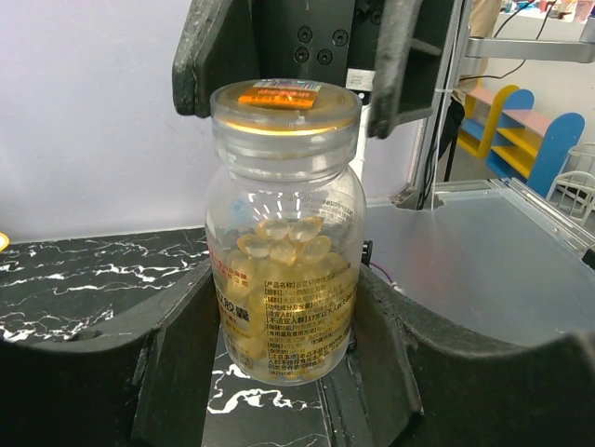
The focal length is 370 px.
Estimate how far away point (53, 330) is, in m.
0.522
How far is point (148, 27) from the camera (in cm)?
57.9
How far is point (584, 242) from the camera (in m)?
0.669
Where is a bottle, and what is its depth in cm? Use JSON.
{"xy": [285, 200], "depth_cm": 9.3}
